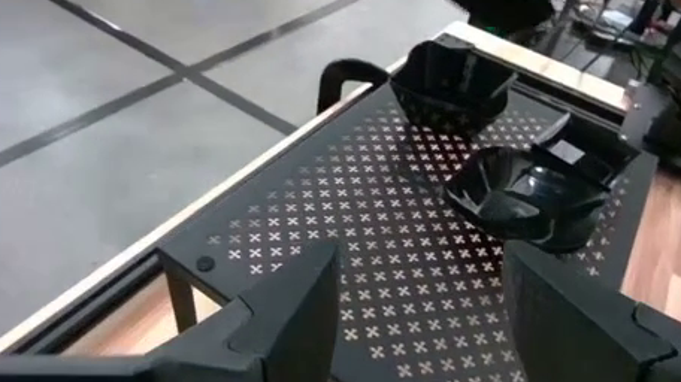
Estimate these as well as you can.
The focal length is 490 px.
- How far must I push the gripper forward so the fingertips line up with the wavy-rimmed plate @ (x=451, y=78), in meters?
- About 0.322 meters.
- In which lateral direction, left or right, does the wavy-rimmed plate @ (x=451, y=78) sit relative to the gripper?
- Right.
